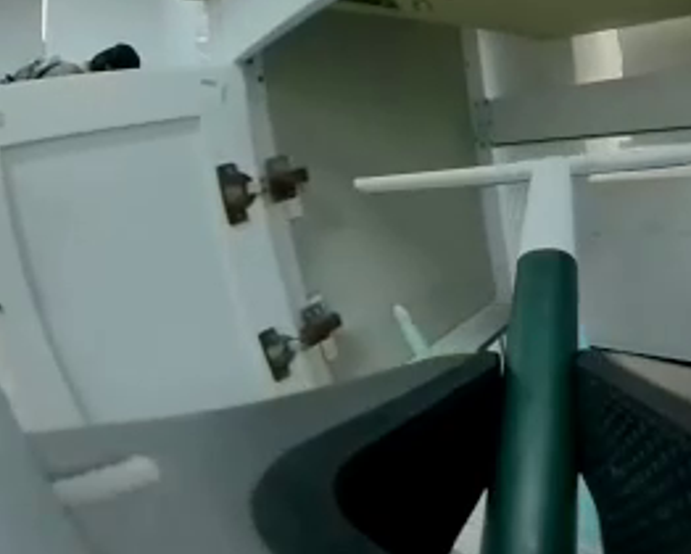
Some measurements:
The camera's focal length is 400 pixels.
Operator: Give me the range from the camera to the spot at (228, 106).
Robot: The camera is 42.6 cm from the spot at (228, 106).
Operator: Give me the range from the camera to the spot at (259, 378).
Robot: The camera is 50.3 cm from the spot at (259, 378).
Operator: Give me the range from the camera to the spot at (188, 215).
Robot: The camera is 44.1 cm from the spot at (188, 215).
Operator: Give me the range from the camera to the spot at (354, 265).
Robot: The camera is 57.3 cm from the spot at (354, 265).
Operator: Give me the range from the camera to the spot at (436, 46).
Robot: The camera is 59.6 cm from the spot at (436, 46).
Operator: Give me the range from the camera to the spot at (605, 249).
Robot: The camera is 60.8 cm from the spot at (605, 249).
